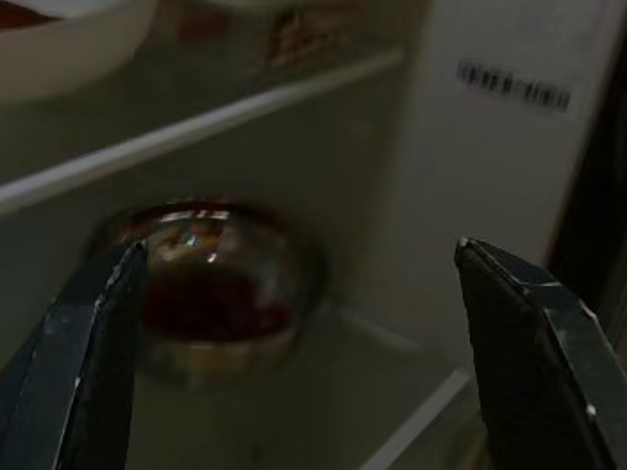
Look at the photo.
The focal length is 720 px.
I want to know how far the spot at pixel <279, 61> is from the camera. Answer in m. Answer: Around 0.418 metres.
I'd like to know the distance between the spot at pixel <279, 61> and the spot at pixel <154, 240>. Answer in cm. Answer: Just about 19.5 centimetres.
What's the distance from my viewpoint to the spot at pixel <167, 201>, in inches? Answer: Looks like 22.4 inches.
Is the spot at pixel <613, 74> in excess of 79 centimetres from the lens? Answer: nope
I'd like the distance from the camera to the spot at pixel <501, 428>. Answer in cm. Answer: Estimated at 9.4 centimetres.
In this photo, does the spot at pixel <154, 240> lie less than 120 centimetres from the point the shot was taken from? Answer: yep
